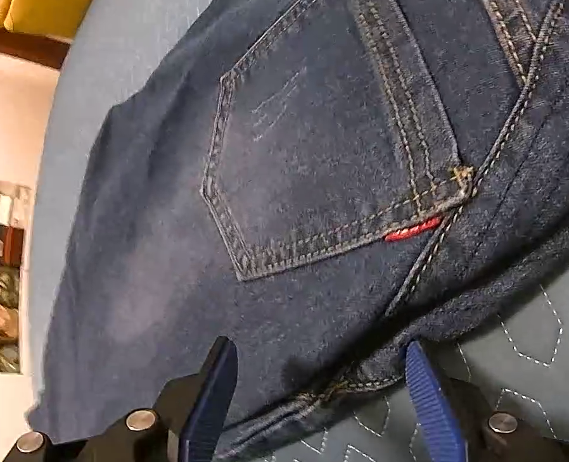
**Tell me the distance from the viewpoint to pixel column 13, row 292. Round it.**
around 1.53 metres

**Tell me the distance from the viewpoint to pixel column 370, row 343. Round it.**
around 0.13 metres

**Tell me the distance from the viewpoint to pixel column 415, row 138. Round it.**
around 0.12 metres

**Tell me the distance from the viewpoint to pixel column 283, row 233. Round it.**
around 0.16 metres

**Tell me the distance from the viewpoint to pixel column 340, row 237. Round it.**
around 0.14 metres

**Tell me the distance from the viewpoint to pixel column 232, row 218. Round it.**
around 0.19 metres

